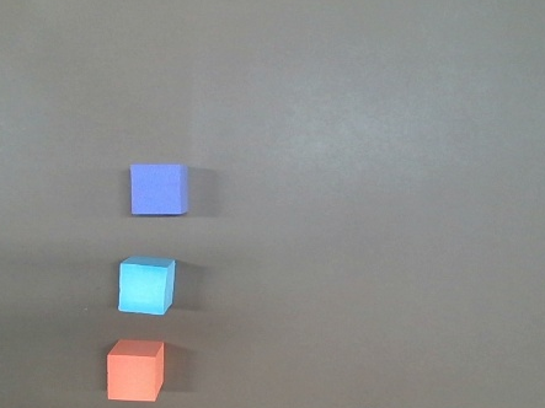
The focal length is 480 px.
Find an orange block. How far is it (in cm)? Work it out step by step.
Pixel: (135, 361)
Edge pixels: (134, 399), (136, 340)
Apparent size = √((136 − 134)² + (399 − 340)²) = 59 px
Actual size ≈ 7.7 cm
Depth = focal length × actual size / apparent size = 480 × 7.7 / 59 = 62.6 cm
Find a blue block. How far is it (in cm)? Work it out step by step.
Pixel: (160, 186)
Edge pixels: (132, 189), (187, 189)
Apparent size = 187 − 132 = 55 px
Actual size ≈ 6.6 cm
Depth = focal length × actual size / apparent size = 480 × 6.6 / 55 = 57.6 cm
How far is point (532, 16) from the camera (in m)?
0.583
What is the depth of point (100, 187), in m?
0.630
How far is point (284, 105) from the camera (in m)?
0.607
